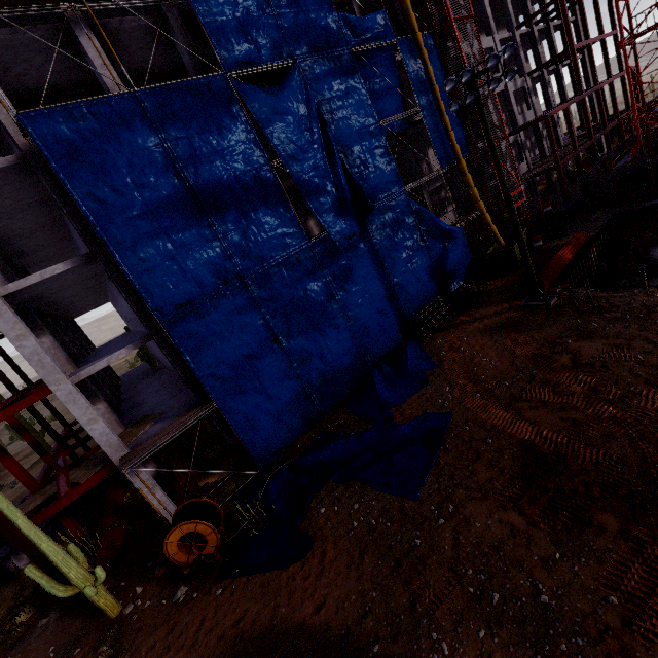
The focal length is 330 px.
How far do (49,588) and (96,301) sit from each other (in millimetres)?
24981

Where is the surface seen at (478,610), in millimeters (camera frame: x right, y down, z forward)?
(3279, 6163, 7211)

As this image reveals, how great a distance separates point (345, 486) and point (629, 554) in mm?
7764

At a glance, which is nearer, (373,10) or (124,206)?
(124,206)

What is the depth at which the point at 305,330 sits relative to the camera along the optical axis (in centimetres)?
1656

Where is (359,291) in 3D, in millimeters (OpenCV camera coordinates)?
(1697, -2099, 18406)

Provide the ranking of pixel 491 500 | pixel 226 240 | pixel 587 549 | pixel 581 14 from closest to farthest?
pixel 587 549
pixel 491 500
pixel 226 240
pixel 581 14

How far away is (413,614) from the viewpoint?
764cm

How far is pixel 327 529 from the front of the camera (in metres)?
10.8

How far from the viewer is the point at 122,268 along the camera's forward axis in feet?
40.4

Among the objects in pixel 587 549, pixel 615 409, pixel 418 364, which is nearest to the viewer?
pixel 587 549

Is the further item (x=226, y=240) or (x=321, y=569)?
(x=226, y=240)

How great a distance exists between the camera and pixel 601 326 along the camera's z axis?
13211 mm

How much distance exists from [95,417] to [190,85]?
14149 millimetres

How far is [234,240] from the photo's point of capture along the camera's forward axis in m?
14.6

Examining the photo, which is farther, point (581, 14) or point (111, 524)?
point (581, 14)

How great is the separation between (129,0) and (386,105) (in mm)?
13495

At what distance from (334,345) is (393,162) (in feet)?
38.4

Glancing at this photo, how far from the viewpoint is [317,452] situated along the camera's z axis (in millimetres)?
14555

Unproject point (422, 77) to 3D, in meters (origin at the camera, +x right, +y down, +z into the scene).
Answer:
(5.99, -16.19, 21.19)

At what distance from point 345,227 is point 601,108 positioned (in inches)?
1337

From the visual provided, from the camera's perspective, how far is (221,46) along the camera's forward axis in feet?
46.9

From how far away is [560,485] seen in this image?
8695 millimetres
